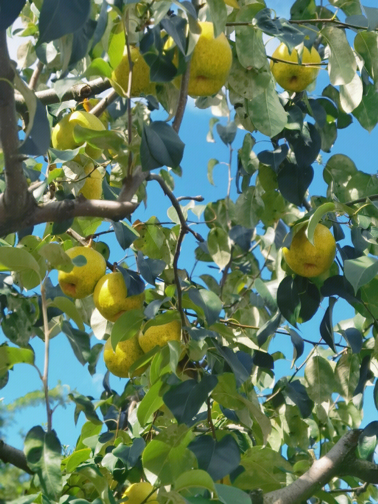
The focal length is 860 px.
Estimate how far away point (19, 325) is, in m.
1.330
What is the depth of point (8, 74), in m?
0.810
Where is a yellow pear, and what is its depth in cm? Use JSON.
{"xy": [208, 63], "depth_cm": 103.4}
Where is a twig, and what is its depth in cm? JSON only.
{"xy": [47, 351], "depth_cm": 92.1}
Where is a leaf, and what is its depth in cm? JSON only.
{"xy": [44, 460], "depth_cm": 92.1}
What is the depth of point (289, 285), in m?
1.180
